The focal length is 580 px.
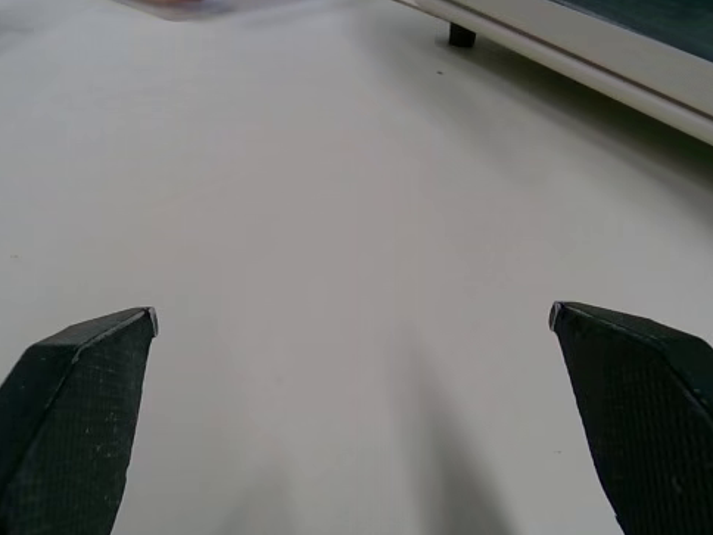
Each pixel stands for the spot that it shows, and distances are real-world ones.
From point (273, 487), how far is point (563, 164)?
0.196m

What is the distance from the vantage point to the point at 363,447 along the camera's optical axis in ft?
0.422

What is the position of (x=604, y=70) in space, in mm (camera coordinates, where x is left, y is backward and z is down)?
(-113, -271, -90)

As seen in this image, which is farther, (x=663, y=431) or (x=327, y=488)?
(x=327, y=488)

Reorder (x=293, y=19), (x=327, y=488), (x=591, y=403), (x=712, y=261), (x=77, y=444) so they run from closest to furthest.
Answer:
(x=77, y=444), (x=591, y=403), (x=327, y=488), (x=712, y=261), (x=293, y=19)

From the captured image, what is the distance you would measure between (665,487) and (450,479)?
0.059 metres

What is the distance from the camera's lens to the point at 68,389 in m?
0.068

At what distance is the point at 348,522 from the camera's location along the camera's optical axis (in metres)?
0.114

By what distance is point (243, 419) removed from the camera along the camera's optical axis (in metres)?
0.127

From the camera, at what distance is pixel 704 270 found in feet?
0.646

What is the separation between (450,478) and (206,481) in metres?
0.051

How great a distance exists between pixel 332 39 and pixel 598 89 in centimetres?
17.0

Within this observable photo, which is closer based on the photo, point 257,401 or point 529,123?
point 257,401

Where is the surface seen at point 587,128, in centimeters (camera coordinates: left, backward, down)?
(-11.2, -29.1, -6.8)

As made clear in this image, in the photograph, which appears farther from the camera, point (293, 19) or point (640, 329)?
point (293, 19)

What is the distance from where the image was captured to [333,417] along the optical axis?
0.438ft

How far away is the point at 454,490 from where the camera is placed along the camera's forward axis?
0.122 meters

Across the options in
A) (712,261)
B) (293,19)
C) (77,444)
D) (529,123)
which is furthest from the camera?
(293,19)

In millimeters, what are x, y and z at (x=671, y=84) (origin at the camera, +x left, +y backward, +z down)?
(-128, -244, -74)

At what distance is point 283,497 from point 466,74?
0.936 feet

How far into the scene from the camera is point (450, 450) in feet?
0.425

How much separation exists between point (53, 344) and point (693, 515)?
8.1cm

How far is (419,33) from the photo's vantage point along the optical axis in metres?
0.395
